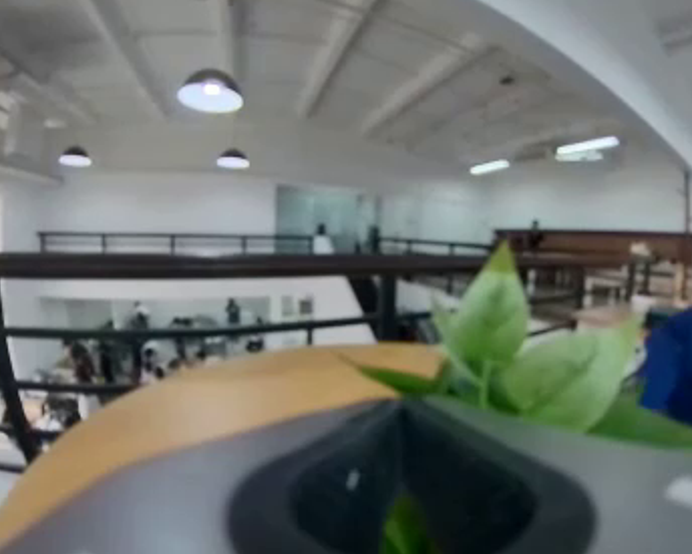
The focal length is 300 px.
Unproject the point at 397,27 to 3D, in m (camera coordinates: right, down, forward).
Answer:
(0.520, -2.983, 2.899)

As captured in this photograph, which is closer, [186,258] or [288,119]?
[186,258]

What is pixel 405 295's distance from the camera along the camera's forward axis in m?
5.37

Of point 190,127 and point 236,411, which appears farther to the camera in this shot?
point 190,127

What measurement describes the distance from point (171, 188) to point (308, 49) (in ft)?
12.34

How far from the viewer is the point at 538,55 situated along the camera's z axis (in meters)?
1.22

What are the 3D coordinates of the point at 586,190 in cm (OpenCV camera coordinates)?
(494.3, -174.2, 491.5)

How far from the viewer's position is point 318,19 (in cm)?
293.6

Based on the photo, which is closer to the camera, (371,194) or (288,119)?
(288,119)

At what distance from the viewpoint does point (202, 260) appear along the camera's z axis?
0.87 metres

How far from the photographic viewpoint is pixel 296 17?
9.532 feet

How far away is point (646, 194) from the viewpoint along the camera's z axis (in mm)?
3808

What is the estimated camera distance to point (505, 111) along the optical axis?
14.464 ft

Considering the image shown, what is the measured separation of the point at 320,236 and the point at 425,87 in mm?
3398

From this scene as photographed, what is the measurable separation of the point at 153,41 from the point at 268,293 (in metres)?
5.19

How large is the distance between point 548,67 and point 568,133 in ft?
15.15

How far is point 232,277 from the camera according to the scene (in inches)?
35.88
